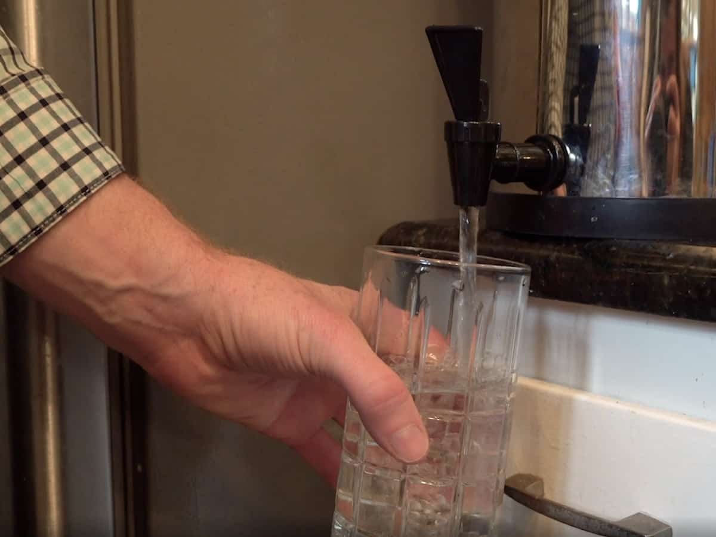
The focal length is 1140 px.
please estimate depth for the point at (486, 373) 55.4 centimetres.
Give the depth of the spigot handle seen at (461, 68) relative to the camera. 54.3 centimetres.
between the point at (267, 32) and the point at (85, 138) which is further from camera The point at (267, 32).
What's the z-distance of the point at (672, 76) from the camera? 59.8 centimetres.
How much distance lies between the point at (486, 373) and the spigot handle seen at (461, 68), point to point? 14.7 centimetres.
